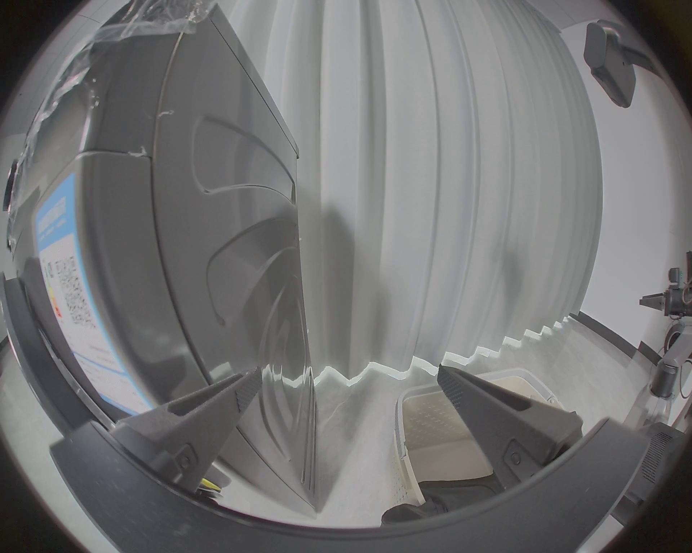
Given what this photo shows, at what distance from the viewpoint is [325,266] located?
648 millimetres

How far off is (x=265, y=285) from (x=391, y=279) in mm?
553

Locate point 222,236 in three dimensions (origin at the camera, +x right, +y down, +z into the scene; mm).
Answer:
(-83, -27, 111)

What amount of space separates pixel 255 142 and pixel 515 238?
101.1cm

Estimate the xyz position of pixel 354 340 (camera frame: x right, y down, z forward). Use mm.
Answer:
(34, 240, 677)

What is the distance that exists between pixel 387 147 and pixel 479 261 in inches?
22.95

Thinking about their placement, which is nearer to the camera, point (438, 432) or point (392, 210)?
point (438, 432)

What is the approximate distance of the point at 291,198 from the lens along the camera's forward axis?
1.024 ft

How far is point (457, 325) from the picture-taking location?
79.4 cm

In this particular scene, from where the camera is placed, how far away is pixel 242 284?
0.140 m

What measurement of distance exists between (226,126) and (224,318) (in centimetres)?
13.2

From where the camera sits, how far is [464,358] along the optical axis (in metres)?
0.822

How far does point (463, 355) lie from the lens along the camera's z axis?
819mm

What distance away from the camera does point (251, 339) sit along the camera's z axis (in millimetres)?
148

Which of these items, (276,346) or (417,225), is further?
(417,225)

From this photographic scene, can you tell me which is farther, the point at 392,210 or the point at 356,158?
the point at 392,210

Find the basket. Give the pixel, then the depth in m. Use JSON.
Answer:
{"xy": [443, 418], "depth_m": 0.386}

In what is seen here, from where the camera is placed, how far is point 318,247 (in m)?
0.614
